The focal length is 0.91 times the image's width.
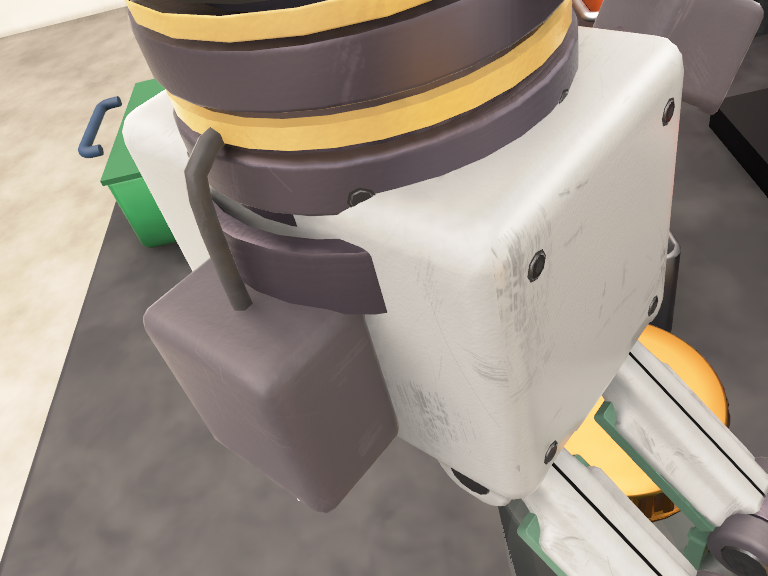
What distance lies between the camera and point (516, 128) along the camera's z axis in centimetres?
9.2

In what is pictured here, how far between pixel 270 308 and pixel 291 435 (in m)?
0.02

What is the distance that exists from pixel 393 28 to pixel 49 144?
301.0cm

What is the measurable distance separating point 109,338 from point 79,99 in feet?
9.46

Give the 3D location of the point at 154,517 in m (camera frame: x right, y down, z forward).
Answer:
(-0.115, 0.115, 0.351)

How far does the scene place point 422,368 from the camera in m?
0.11

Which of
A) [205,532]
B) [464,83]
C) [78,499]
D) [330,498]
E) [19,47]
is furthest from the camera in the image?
[19,47]

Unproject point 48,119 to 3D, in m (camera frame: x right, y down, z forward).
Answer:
(-1.384, -0.695, 2.904)

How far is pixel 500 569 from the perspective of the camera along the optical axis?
29.8 centimetres

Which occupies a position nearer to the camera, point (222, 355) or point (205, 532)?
point (222, 355)

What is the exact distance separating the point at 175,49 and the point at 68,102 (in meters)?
3.27

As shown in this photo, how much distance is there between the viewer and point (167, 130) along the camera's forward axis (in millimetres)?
116

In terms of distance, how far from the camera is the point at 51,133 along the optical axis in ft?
9.20

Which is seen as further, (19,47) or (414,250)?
(19,47)

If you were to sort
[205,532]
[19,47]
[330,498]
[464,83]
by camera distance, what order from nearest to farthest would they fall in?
1. [464,83]
2. [330,498]
3. [205,532]
4. [19,47]

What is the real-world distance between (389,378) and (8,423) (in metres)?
1.86

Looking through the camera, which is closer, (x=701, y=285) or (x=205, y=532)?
(x=205, y=532)

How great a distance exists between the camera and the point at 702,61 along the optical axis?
0.462 feet

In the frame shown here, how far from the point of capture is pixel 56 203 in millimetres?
2407

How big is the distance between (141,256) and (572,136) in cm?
46.5

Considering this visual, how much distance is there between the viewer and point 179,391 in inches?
16.09

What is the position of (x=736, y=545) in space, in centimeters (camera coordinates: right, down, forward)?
(7.0, 5.1, 14.0)

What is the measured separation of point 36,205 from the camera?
2.42 metres
